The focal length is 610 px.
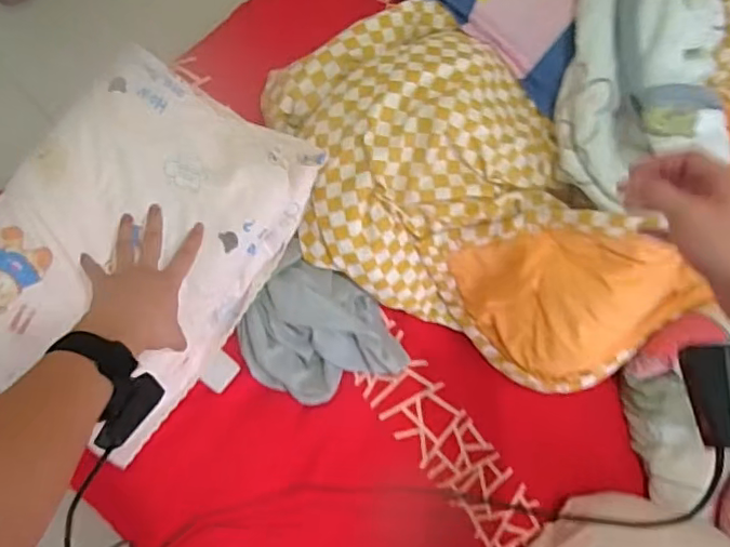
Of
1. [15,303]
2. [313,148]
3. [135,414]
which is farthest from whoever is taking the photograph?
[313,148]

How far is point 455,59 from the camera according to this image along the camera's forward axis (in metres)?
0.876

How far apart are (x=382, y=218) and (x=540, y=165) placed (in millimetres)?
250

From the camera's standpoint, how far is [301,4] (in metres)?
1.025

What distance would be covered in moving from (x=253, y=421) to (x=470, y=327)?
1.182ft

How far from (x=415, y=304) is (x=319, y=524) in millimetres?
360

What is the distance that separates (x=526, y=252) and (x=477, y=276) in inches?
3.11

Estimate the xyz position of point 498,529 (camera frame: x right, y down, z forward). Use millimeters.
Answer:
(205, 398, 984)

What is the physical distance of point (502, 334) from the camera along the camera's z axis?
95.8 cm

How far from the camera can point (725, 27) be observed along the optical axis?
3.130 ft

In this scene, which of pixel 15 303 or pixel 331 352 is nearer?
pixel 15 303

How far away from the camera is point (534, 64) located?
94.9 centimetres

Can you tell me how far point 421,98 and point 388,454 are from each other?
1.756ft

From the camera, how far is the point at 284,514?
90.8cm

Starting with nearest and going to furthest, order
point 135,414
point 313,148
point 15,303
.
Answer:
point 135,414 < point 15,303 < point 313,148

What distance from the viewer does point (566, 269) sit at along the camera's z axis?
2.910 ft

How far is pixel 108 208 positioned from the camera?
78.0cm

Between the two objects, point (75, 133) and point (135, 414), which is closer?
point (135, 414)

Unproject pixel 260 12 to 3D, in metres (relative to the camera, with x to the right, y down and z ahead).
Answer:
(-0.177, -0.441, 1.012)

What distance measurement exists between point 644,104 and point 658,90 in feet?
0.086

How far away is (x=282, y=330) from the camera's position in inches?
34.36

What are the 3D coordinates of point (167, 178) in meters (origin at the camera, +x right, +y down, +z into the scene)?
(-0.260, -0.124, 0.785)
